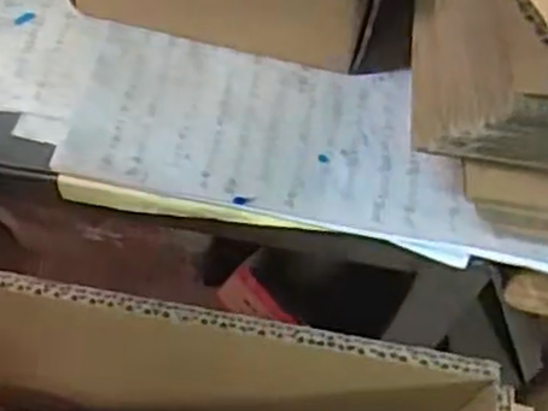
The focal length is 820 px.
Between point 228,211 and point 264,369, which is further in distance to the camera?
point 228,211

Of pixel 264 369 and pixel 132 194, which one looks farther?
pixel 132 194

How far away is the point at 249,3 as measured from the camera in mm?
498

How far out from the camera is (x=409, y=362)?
12.98 inches

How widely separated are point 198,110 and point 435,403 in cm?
23.9

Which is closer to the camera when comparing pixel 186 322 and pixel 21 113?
pixel 186 322

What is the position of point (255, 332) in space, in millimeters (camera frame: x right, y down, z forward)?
(-8, 49, 330)

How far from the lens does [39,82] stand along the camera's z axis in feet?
1.721

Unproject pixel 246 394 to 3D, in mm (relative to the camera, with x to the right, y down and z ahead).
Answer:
(-14, 90, 403)

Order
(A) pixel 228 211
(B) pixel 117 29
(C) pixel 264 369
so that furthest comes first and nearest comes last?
(B) pixel 117 29 → (A) pixel 228 211 → (C) pixel 264 369

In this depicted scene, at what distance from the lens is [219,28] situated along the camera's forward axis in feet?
1.731

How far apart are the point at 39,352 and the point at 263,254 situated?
17.7 cm

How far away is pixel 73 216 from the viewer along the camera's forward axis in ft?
1.757

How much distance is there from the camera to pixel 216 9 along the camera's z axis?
0.512 meters

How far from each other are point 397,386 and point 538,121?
0.467 ft

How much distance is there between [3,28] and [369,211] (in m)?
0.276

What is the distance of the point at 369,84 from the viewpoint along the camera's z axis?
531 mm

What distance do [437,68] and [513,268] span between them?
12.1cm

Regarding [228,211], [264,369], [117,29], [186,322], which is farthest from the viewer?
[117,29]

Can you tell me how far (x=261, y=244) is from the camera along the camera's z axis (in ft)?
1.738

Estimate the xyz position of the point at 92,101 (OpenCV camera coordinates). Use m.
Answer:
(-0.117, -0.067, 0.520)

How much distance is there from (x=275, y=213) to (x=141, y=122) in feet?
0.342

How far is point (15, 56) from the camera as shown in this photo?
0.530 m
